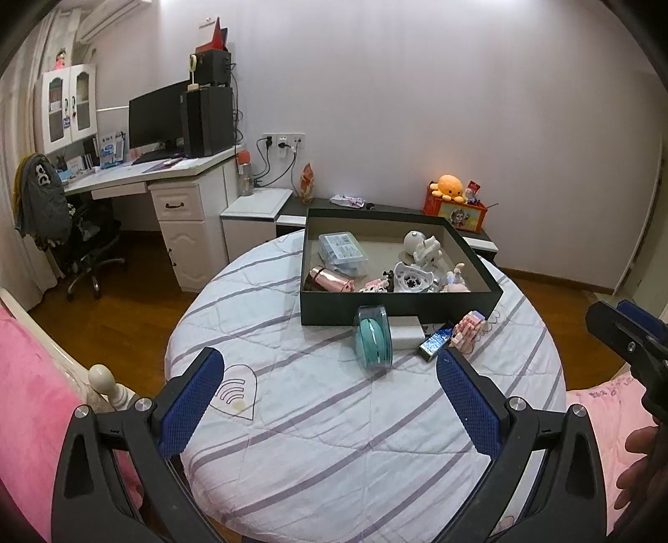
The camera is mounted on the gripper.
Give the depth of the round table at (334,439) relative to the camera. (Unit: mm) Roughly is fine. Number only.
Answer: 201
The blue battery pack at (434,345) is how far from the camera? (Unit: mm) Roughly is fine. Number only.
Answer: 282
Report the depth value at the dark green open box at (401,307). (Unit: mm) Roughly is fine. Number only.
Answer: 302
How far away from the viewer does the teal round case at (373,343) sit? (Unit: mm) Roughly is fine. Number only.
Answer: 257
Is the white charger block at (405,332) more remote from the camera than the monitor at (159,121)?
Answer: No.
Estimate the camera's range to pixel (487,82). (Unit: mm) Roughly is fine. Number only.
Answer: 946
Depth order question: does pixel (418,161) come after pixel (419,283) going away from the camera?
Answer: Yes.
Depth to pixel (328,90), please. (Unit: mm) Roughly is fine. Number only.
Answer: 1128
